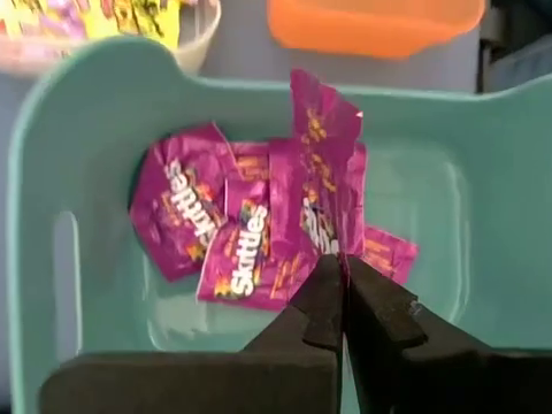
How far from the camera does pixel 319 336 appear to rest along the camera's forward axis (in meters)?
0.060

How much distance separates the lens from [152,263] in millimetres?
251

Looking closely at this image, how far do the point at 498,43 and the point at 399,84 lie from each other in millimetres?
104

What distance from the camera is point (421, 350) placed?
0.180 feet

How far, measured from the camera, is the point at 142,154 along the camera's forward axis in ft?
0.785

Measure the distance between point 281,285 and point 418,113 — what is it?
0.145 m

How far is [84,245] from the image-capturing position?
177 mm

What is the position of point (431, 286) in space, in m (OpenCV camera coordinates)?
(0.123, 0.063, 0.284)

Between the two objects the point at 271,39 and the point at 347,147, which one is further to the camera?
the point at 271,39

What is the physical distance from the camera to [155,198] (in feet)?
0.784

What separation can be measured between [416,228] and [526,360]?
0.268 metres

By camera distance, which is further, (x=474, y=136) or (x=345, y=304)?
(x=474, y=136)

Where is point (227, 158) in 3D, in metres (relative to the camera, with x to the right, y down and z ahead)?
(-0.031, -0.032, 0.245)

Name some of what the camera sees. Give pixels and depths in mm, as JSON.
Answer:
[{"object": "magenta packet", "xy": [322, 150], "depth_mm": 109}]

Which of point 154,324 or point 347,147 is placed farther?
point 154,324

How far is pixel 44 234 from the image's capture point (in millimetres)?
139

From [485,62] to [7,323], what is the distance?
0.400 meters

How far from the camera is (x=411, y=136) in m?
0.276
